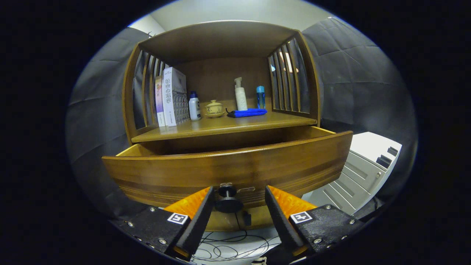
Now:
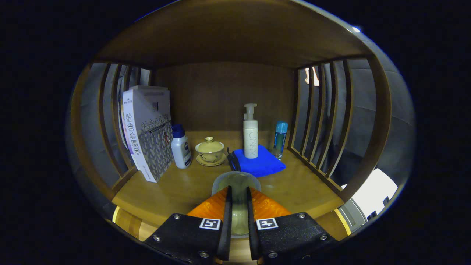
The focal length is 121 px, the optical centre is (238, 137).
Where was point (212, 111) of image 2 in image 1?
[214, 88]
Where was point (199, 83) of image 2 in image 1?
[204, 72]
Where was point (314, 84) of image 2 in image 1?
[276, 63]
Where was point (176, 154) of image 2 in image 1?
[192, 108]
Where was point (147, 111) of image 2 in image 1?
[177, 81]
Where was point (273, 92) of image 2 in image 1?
[253, 73]
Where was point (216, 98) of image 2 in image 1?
[216, 79]
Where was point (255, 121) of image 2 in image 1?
[242, 88]
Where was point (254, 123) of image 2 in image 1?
[241, 89]
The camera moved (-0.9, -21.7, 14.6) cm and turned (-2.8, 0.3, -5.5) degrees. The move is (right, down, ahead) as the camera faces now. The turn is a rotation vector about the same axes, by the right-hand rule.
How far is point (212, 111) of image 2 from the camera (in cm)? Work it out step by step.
Match in image 1: (214, 88)
Lens distortion: too large to triangulate
Estimated depth ≈ 37.8 cm
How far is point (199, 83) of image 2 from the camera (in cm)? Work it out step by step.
Match in image 1: (204, 72)
Lens distortion: too large to triangulate
Estimated depth ≈ 33.9 cm
